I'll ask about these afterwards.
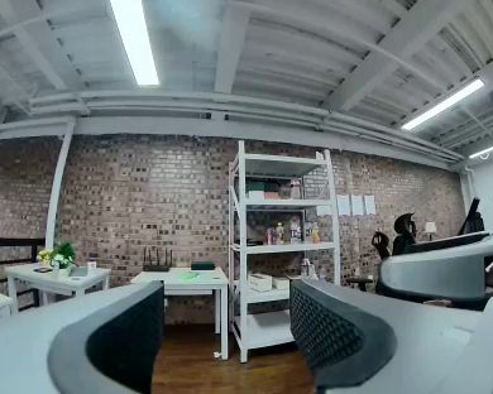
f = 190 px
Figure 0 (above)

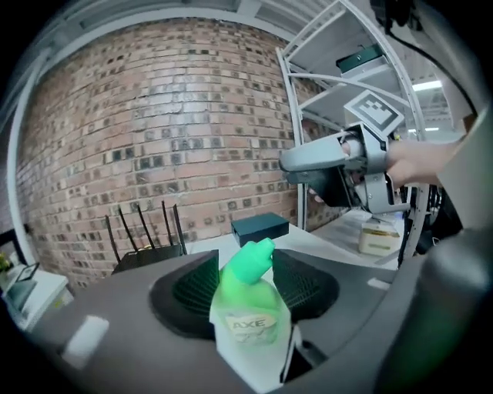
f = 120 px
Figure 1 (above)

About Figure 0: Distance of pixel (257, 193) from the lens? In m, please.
1.69m
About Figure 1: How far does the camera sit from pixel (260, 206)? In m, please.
0.61m
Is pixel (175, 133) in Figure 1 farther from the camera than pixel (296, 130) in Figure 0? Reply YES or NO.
NO
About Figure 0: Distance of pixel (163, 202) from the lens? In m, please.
2.01m
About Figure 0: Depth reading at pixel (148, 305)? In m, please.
0.07m
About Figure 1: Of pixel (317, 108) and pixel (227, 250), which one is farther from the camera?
pixel (317, 108)
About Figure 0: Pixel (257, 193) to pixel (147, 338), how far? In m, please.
1.63m
